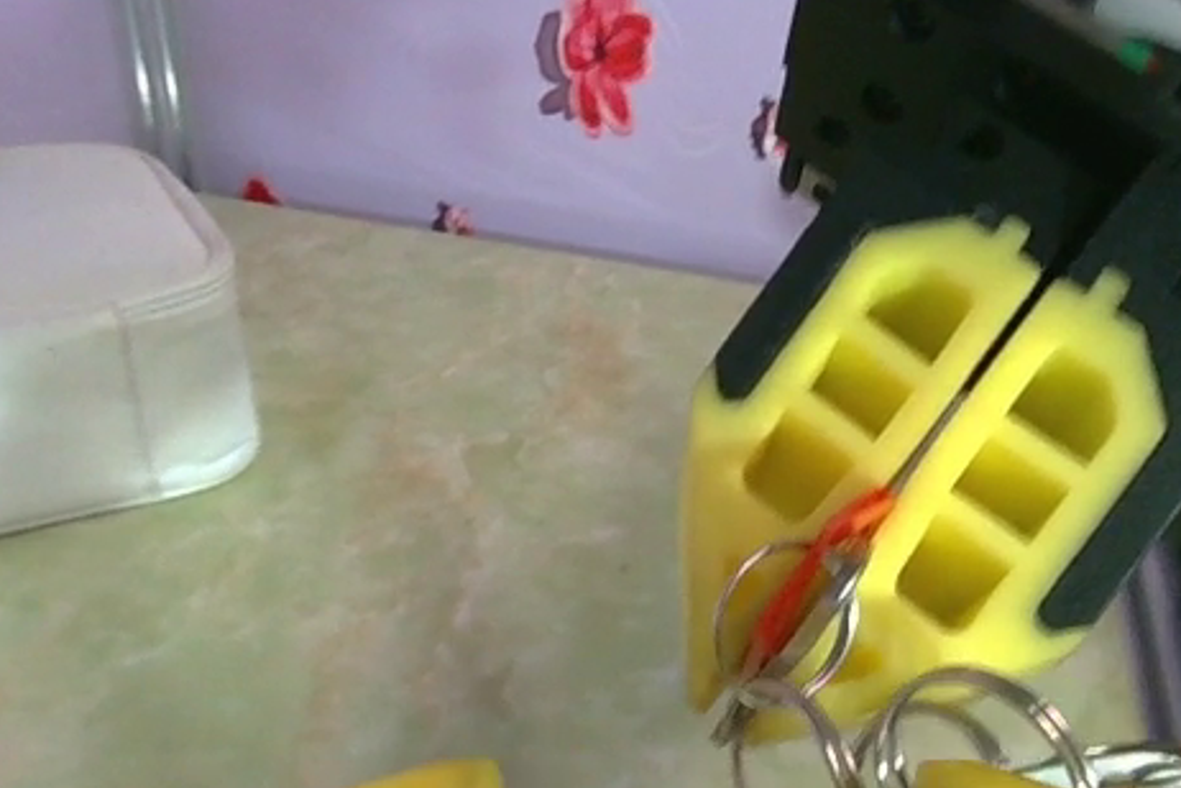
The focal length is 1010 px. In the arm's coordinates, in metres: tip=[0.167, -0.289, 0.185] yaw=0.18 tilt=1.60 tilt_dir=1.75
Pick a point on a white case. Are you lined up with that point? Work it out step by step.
White case: at (29, 328)
Spot straight below the gripper: below the image
Gap right in the image: about -0.242 m
Gap up in the image: about 0.264 m
Image right, in the arm's axes = (cos(yaw), sin(yaw)) = (cos(0.18), sin(0.18)) = (0.984, 0.179)
Image up, in the arm's axes = (-sin(yaw), cos(yaw)) = (-0.179, 0.984)
Move = gap right * image right + gap up * image up = -0.242 * (0.984, 0.179) + 0.264 * (-0.179, 0.984) = (-0.285, 0.216) m
New position = tip + move = (0.167, -0.289) + (-0.285, 0.216) = (-0.118, -0.073) m
Length of the move = sqrt((-0.285)^2 + 0.216^2) = 0.358 m
Lined up (within 0.02 m)? 0.358 >= 0.02, so no
